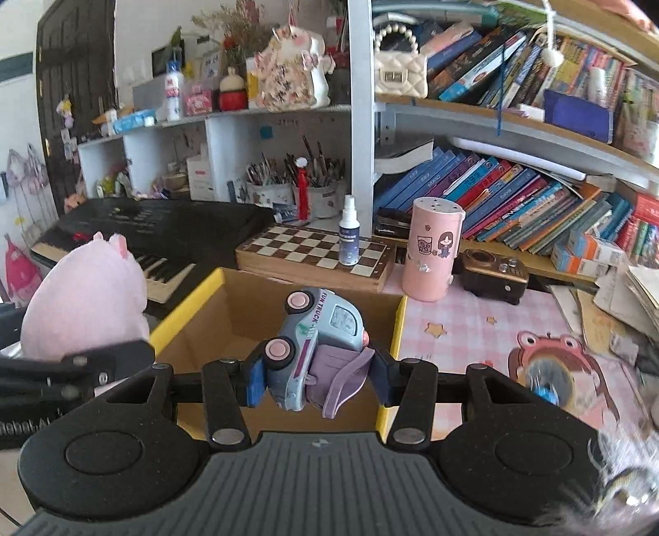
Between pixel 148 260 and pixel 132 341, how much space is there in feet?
1.857

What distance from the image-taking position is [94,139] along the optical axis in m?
0.993

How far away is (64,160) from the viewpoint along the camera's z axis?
1.406 metres

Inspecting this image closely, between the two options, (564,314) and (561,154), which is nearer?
(564,314)

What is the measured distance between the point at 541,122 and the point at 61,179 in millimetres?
2511

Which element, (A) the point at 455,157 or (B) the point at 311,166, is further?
(B) the point at 311,166

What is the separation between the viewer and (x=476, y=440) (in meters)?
0.051

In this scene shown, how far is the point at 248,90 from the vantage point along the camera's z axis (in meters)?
0.614

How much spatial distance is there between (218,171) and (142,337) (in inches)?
28.58

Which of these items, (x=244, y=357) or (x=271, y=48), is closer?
(x=244, y=357)

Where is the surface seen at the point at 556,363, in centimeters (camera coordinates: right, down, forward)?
(30.6, 11.4, 29.2)

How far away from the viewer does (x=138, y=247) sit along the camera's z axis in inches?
25.61

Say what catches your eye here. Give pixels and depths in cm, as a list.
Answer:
- wooden chessboard (317, 255): 55.5 cm
- white spray bottle (347, 231): 48.5 cm
- pink cylindrical canister (430, 250): 45.4 cm
- pink checked tablecloth (474, 326): 44.2 cm

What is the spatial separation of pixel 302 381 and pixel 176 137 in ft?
3.888

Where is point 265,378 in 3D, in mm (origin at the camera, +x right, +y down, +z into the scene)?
(-20, 40, 112)

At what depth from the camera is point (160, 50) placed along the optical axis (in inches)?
32.49

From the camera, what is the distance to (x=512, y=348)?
1.291 feet

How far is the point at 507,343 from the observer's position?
0.403m
